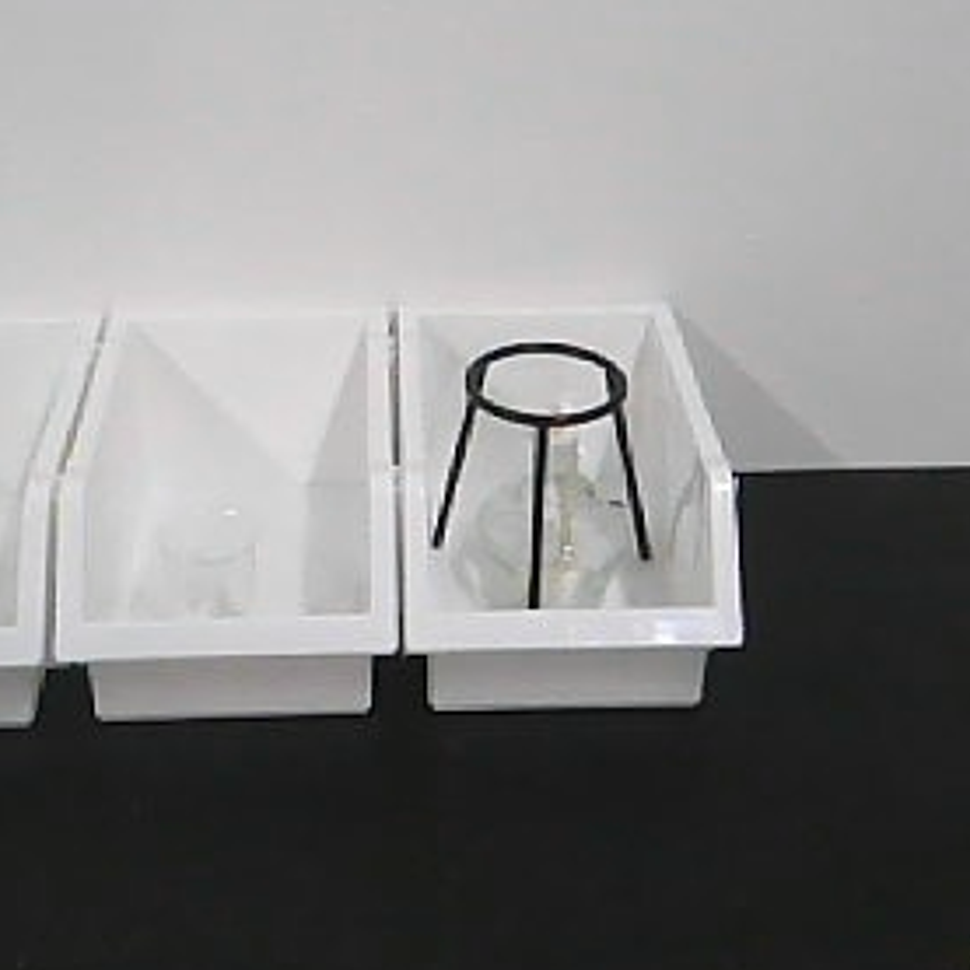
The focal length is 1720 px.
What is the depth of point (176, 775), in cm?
78.8
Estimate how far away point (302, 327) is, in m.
0.96
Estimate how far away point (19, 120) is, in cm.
90.6
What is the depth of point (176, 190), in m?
0.93
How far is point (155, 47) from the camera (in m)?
0.90
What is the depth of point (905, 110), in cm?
92.7
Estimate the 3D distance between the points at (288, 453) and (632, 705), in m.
0.27
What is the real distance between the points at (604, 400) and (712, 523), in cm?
17.5
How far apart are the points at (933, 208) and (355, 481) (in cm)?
35.8
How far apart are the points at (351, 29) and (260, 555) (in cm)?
28.3
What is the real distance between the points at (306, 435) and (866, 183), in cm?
34.2
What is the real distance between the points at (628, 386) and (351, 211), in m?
0.18
